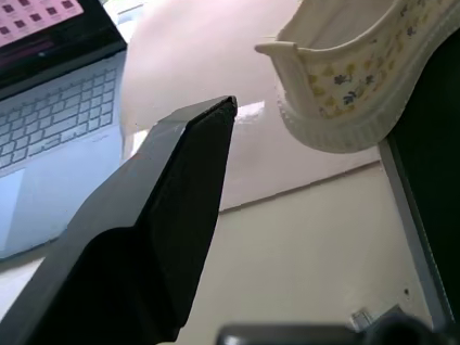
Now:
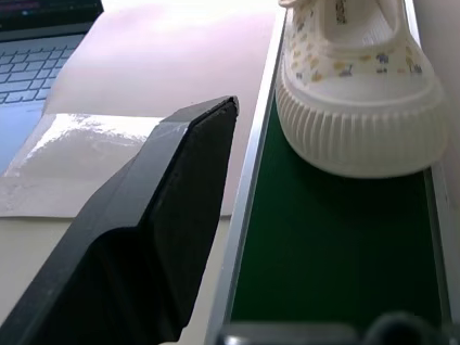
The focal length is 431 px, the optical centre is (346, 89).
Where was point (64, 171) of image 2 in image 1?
hidden
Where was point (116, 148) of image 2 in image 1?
hidden
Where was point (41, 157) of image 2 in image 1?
hidden
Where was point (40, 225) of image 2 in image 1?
hidden
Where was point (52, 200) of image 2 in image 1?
hidden
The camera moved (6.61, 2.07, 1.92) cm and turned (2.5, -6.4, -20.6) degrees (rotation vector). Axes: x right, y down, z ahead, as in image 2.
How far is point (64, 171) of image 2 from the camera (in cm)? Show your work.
Same point in image 1: hidden, so can't triangulate
Depth by eye ≈ 26.4 cm
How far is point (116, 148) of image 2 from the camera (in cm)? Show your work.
Same point in image 1: hidden, so can't triangulate
Depth by eye ≈ 27.5 cm
